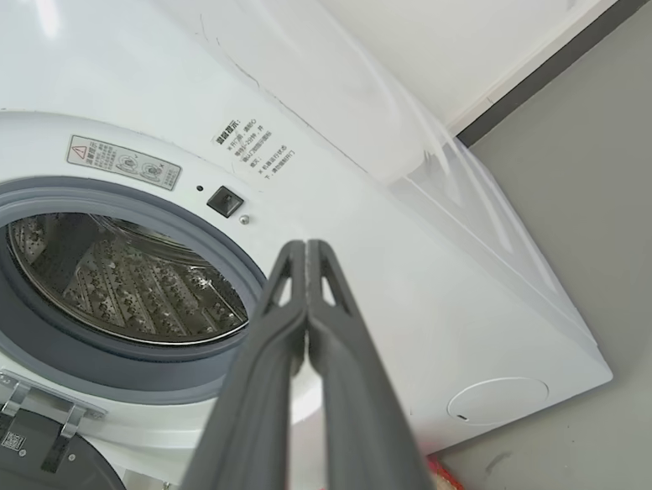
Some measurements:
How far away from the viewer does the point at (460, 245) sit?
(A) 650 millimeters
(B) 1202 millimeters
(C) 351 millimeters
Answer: C
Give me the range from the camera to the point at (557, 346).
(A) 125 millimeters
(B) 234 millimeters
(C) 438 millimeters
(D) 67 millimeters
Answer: C
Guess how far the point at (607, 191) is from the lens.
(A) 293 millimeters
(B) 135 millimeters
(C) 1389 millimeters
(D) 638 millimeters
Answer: D
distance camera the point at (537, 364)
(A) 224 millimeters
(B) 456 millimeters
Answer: B
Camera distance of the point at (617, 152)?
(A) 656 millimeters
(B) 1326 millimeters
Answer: A
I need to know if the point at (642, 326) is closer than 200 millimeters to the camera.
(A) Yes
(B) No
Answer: B
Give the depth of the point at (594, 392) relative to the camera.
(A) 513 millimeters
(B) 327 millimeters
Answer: A
